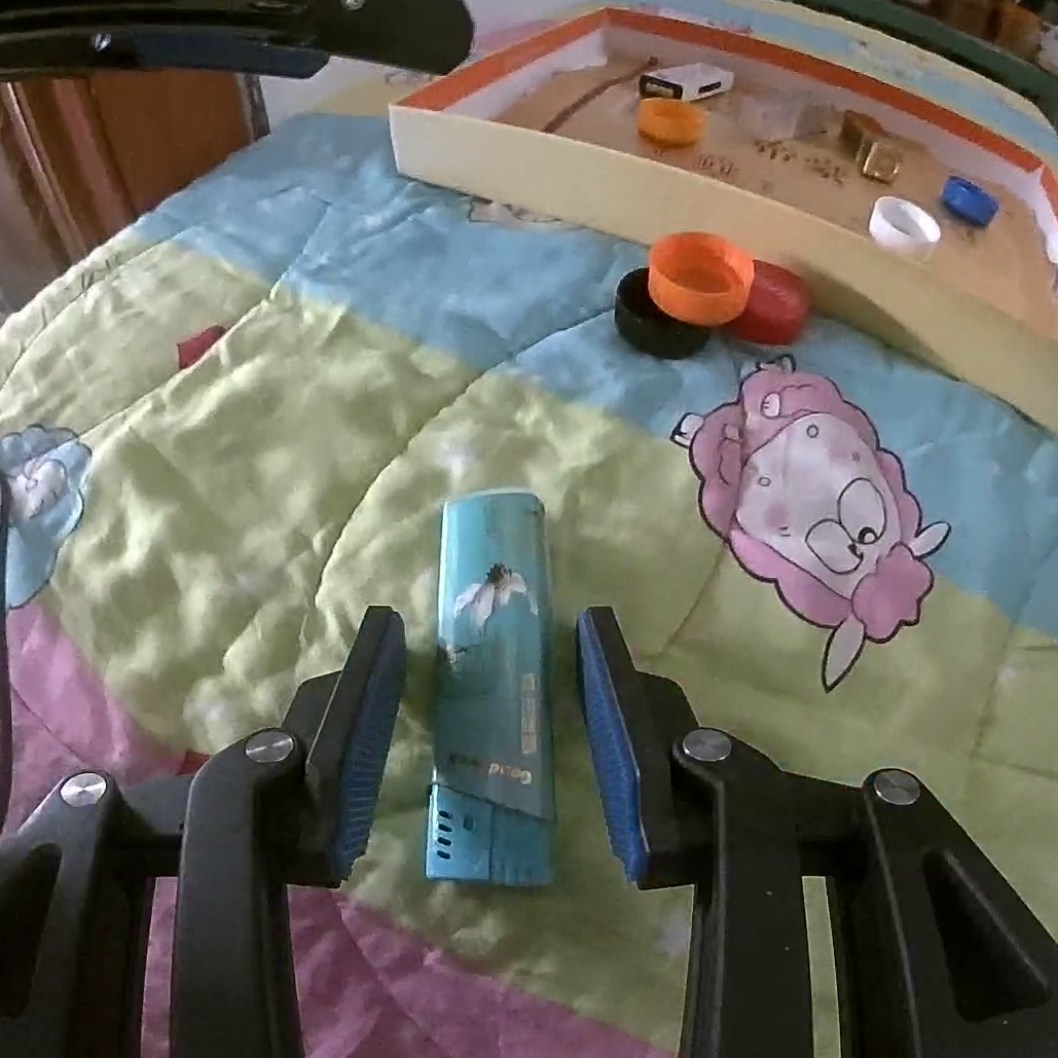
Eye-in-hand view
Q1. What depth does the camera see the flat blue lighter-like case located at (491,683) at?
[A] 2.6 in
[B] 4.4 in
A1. B

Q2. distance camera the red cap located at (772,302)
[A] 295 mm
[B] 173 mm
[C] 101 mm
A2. B

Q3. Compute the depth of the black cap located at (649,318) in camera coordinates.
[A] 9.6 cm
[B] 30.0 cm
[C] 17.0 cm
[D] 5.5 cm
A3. C

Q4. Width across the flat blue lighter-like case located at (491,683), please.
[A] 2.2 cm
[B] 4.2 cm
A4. A

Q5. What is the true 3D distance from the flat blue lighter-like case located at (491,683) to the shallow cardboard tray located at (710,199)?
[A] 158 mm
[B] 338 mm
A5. A

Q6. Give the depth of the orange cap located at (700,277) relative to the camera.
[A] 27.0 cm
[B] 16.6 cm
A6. B

